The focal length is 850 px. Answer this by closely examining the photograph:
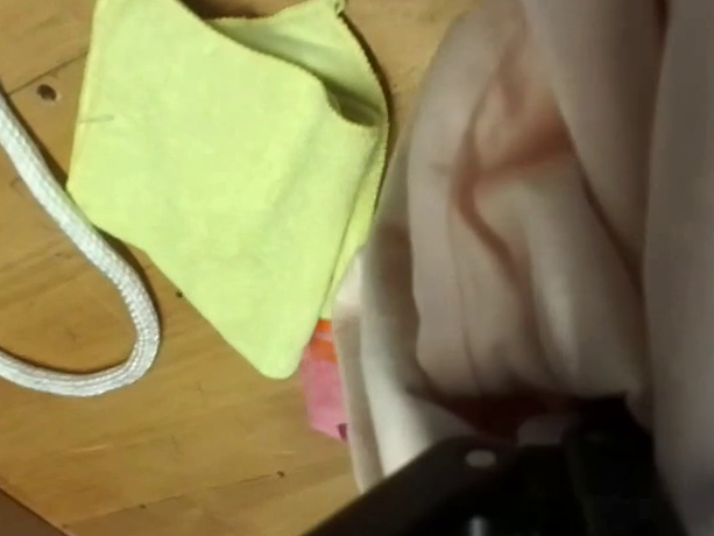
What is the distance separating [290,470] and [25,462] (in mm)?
211

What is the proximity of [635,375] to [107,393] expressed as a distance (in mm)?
528

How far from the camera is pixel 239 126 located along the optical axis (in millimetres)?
406

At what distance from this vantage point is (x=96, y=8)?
1.361ft

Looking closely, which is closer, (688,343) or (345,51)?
(688,343)

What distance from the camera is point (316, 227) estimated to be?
40.9 centimetres

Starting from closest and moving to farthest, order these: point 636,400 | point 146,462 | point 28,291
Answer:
point 636,400 → point 28,291 → point 146,462

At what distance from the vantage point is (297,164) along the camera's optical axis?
0.406 m

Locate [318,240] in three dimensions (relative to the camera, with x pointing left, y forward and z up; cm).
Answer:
(1.7, 41.3, 1.3)

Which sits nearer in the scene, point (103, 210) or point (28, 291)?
point (103, 210)

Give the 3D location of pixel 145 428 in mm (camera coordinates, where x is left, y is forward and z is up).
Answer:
(146, 626, -113)

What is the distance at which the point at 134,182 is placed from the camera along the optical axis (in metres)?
0.466

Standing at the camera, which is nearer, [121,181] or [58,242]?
[121,181]

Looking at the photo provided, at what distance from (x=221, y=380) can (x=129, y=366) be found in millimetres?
57

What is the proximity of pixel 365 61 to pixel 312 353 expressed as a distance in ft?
0.574

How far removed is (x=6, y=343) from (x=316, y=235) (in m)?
0.285

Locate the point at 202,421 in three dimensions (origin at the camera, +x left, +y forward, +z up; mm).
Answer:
(104, 608, -106)

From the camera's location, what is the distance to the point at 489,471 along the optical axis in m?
0.116

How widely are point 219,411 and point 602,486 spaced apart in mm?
509

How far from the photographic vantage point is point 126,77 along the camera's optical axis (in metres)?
0.416

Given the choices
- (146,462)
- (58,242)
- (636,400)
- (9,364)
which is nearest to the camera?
(636,400)

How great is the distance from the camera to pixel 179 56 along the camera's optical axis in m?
0.391

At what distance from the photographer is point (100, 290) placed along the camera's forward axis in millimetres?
543
